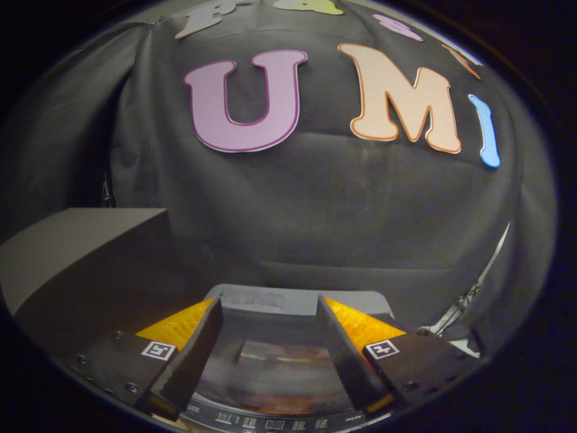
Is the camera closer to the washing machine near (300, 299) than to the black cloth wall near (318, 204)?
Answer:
yep
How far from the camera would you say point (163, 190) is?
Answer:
48.5 centimeters
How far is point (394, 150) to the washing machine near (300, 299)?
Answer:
42.5 centimeters
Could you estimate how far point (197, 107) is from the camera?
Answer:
37.9 centimeters
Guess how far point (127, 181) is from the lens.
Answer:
45.3 centimeters
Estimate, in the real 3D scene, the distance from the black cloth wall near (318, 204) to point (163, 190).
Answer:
43.5 centimeters
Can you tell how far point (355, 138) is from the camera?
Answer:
37.7 centimeters
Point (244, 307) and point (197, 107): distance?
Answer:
53.3 centimeters
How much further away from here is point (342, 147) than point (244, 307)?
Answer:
5.3 centimeters
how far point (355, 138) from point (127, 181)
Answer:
65.1 centimeters
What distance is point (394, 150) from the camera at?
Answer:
37.7 centimeters
